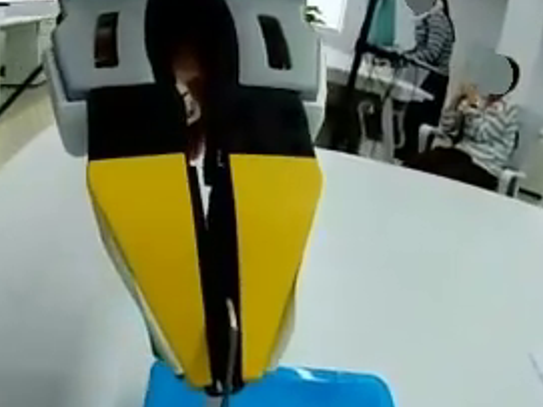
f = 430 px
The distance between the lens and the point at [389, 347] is 310mm.
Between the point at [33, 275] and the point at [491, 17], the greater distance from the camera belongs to the point at [491, 17].
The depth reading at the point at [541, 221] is 723mm.
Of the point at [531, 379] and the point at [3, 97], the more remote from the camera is the point at [3, 97].
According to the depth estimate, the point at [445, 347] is 323mm from the camera.
